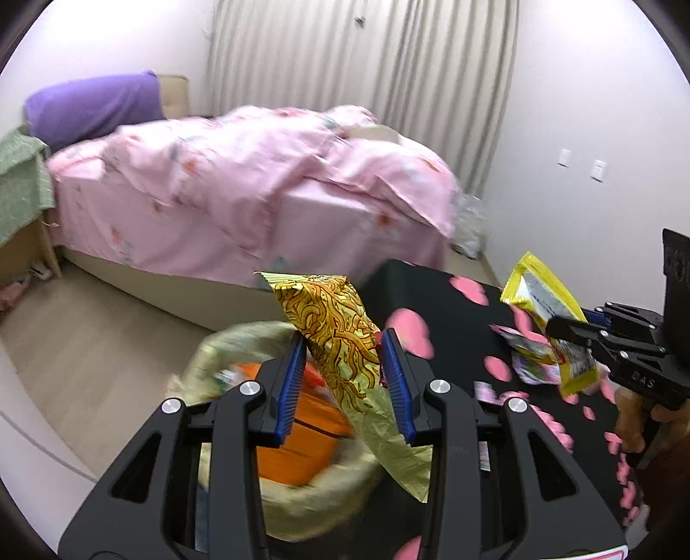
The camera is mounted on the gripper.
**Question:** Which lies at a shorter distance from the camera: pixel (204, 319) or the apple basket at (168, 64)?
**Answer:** Not in view.

